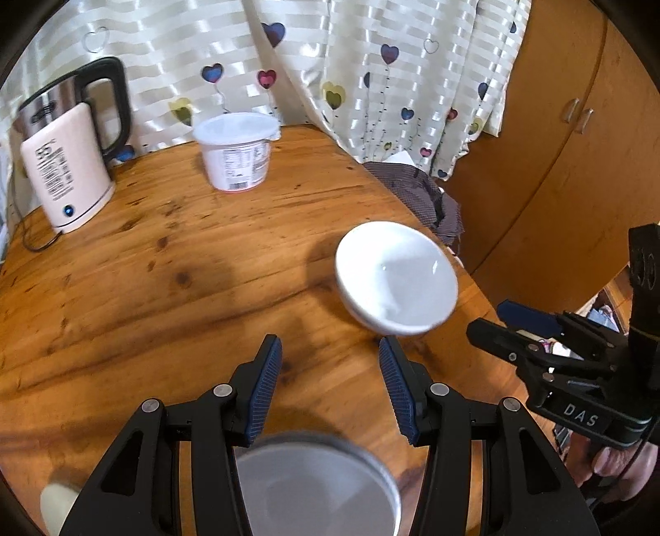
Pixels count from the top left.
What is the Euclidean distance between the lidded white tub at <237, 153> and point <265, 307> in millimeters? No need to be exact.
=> approximately 191mm
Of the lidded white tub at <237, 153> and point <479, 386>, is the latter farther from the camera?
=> no
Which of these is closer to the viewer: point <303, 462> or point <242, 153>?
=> point <303, 462>
